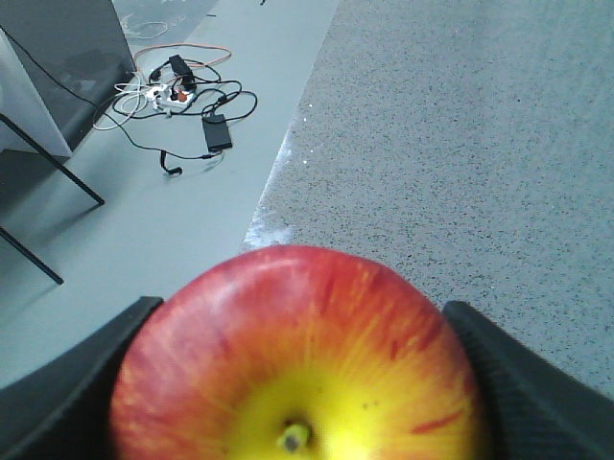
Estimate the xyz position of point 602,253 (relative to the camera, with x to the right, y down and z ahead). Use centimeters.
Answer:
(30.3, 3.9, 48.8)

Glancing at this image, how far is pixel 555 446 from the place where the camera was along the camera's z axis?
0.069 m

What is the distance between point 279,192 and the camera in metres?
0.575

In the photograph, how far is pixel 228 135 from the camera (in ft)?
6.458

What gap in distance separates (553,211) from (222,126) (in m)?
1.657

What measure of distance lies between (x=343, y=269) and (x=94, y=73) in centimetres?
227.9

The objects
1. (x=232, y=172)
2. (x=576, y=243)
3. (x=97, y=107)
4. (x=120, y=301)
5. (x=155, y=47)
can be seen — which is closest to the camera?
(x=576, y=243)

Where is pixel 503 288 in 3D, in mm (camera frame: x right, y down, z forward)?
(193, 73, 467)

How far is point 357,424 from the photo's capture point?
0.084m

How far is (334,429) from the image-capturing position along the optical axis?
0.085 m

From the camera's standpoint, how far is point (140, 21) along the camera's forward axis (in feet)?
8.845

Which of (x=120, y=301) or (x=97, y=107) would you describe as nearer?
(x=120, y=301)

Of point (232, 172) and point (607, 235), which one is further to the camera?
point (232, 172)

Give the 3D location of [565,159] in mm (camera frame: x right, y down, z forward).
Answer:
(316, -68, 583)

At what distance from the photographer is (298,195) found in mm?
568

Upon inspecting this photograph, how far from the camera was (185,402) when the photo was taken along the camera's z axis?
0.271 ft

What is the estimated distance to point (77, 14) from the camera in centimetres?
190.3

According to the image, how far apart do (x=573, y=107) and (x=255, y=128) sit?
1.494 metres

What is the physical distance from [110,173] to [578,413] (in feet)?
6.524

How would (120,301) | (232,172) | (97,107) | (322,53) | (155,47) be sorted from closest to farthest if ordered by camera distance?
(322,53), (120,301), (232,172), (97,107), (155,47)

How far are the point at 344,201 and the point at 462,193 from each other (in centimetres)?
13.8

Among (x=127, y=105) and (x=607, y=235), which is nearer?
(x=607, y=235)

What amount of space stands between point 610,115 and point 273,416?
0.706 metres
